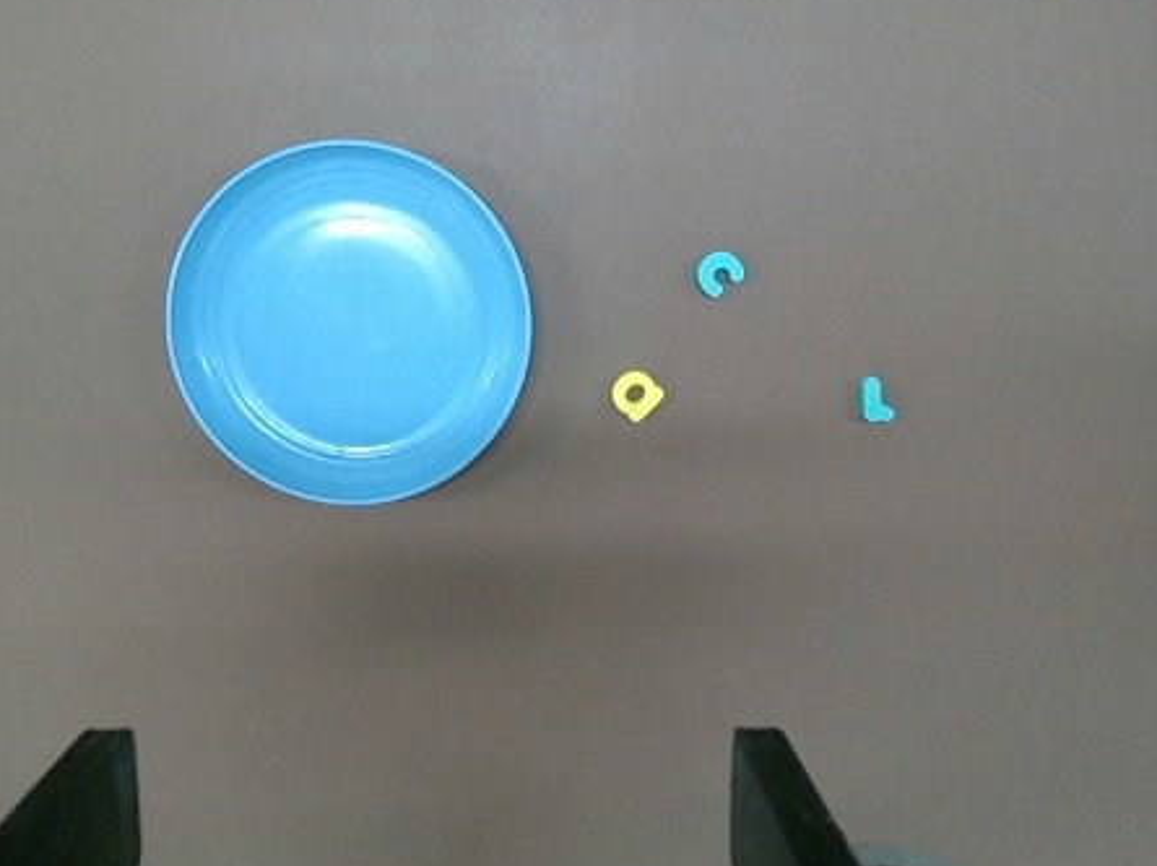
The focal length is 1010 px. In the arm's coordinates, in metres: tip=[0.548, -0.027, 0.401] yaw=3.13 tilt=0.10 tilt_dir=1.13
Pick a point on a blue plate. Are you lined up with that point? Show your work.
Blue plate: at (349, 323)
Spot straight below the gripper: (511, 356)
Gap right in the image ≈ -0.089 m
Gap up in the image ≈ 0.017 m
Image right, in the arm's axes = (cos(yaw), sin(yaw)) = (cos(3.13), sin(3.13)) = (-1.000, 0.012)
Image up, in the arm's axes = (-sin(yaw), cos(yaw)) = (-0.012, -1.000)
Move = gap right × image right + gap up × image up = -0.089 × (-1.000, 0.012) + 0.017 × (-0.012, -1.000) = (0.089, -0.018) m
Goal = tip + move = (0.548, -0.027) + (0.089, -0.018) = (0.637, -0.045) m
Distance to move = √(0.089² + (-0.018)²) = 0.091 m
Lined up (within 0.02 m)? 0.091 ≥ 0.02, so no
